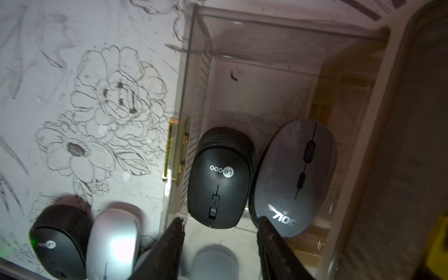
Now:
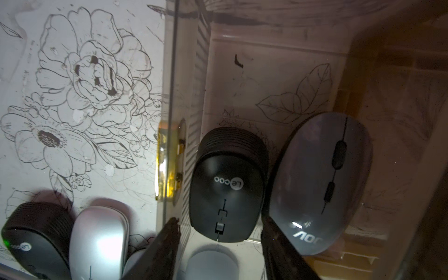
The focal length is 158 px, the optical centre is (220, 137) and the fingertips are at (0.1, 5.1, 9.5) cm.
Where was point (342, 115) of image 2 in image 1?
[313, 121]
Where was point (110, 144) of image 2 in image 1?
[128, 153]
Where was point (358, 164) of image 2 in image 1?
[325, 163]
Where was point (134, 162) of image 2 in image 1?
[148, 169]
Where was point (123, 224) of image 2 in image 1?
[136, 225]
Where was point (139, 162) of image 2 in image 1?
[152, 170]
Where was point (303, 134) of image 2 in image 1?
[282, 135]
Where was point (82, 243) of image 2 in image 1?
[99, 242]
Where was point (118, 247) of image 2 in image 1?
[131, 247]
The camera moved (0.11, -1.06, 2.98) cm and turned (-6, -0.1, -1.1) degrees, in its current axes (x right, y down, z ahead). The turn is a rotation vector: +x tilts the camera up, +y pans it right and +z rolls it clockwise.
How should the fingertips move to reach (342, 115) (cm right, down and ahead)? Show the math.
Match in image 1: (313, 121)
Lens distortion: small
Without the rotation = (313, 121) rotated by (6, 0.1, 1.1) degrees = (315, 106)
Parallax in x = 315 - 342 = -27 px
Pixels from centre = 315 - 220 = 95 px
Depth = (focal length * move right - pixels from centre * move ahead) / parallax = (158 * 0.11 - 95 * 2.98) / (-27) = (17.38 - 283.1) / (-27) = -265.72 / (-27) = 9.8 cm
Right of the camera = (x - centre x) * depth / focal length = (342 - 220) * 9.8 / 158 = 7.6 cm
Down from the camera = (y - centre y) * depth / focal length = (115 - 137) * 9.8 / 158 = -1.4 cm
From the fingertips = (right, down, depth) - fingertips = (7.6, -1.4, 9.8) - (0.1, 5.1, 9.5) = (7.5, -6.5, 0.3) cm
Would the fingertips close on that exact spot? no
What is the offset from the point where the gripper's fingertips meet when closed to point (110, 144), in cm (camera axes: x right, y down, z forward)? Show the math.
Match in image 1: (128, 153)
Lens distortion: small
Without the rotation = (128, 153) rotated by (6, 0.1, 1.1) degrees = (129, 135)
Parallax in x = 129 - 110 = 19 px
Pixels from centre = 129 - 220 = -91 px
Depth = (focal length * move right - pixels from centre * move ahead) / parallax = (158 * 0.11 - (-91) * 2.98) / 19 = (17.38 - (-271.18)) / 19 = 288.56 / 19 = 15.2 cm
Right of the camera = (x - centre x) * depth / focal length = (110 - 220) * 15.2 / 158 = -10.6 cm
Down from the camera = (y - centre y) * depth / focal length = (144 - 137) * 15.2 / 158 = 0.7 cm
From the fingertips = (right, down, depth) - fingertips = (-10.6, 0.7, 15.2) - (0.1, 5.1, 9.5) = (-10.7, -4.4, 5.7) cm
Would the fingertips close on that exact spot? no
